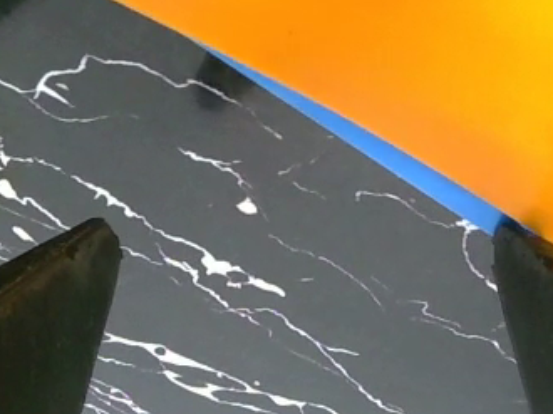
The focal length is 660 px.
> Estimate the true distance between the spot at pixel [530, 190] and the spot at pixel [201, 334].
133 mm
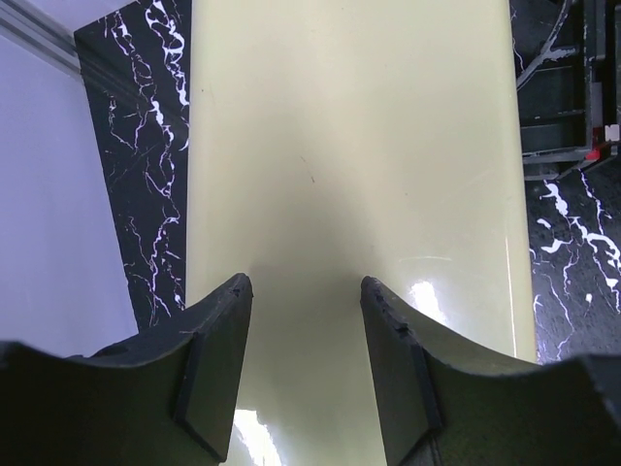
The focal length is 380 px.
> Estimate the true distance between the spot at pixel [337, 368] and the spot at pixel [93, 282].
314 mm
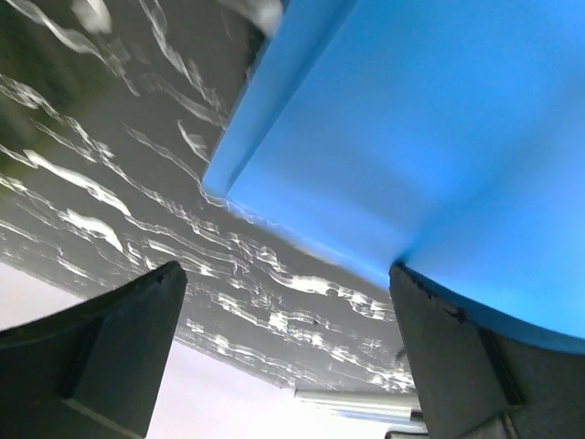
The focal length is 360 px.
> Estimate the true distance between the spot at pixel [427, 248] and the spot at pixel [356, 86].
72 mm
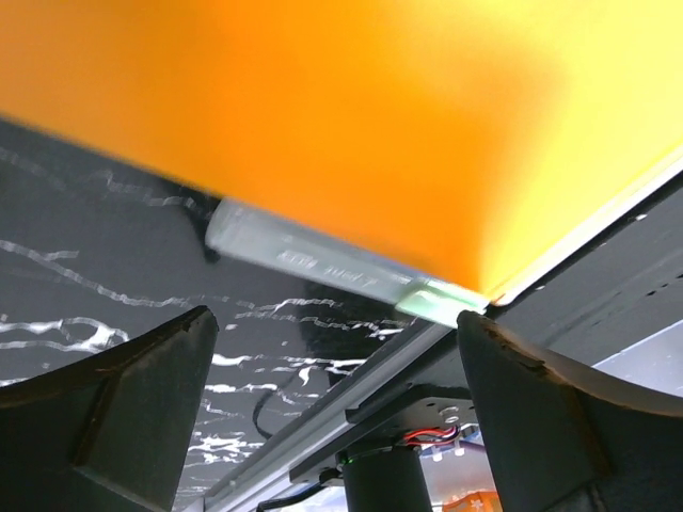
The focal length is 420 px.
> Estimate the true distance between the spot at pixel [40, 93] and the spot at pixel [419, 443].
330 mm
